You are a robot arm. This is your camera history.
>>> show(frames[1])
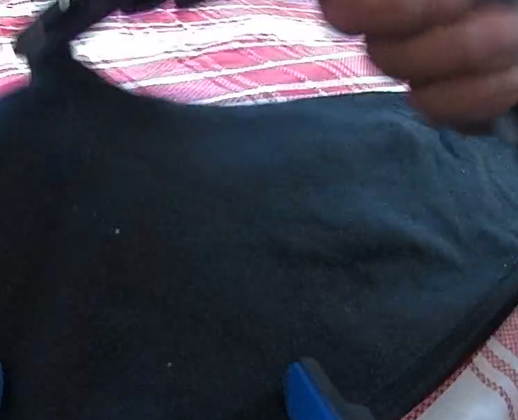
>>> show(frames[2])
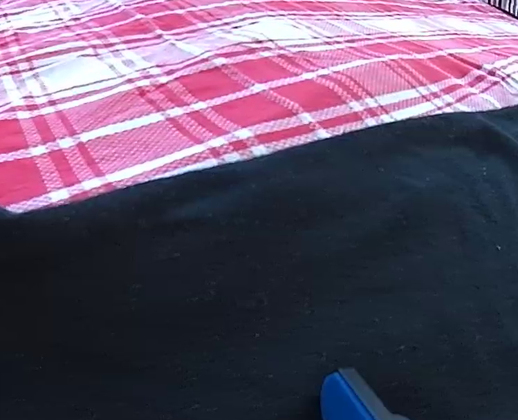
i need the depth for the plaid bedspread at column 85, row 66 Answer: 25.0 cm
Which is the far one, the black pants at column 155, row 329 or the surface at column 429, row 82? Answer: the surface at column 429, row 82
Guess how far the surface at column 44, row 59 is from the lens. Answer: 25.7 cm
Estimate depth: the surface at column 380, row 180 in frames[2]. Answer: 17.7 cm
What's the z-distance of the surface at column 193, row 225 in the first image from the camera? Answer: 14.7 cm
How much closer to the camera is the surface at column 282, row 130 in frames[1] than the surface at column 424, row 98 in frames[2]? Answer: 6.0 cm
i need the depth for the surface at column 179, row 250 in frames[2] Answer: 13.2 cm
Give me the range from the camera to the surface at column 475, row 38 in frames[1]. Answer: 9.5 cm
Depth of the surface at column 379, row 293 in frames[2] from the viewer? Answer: 14.0 cm
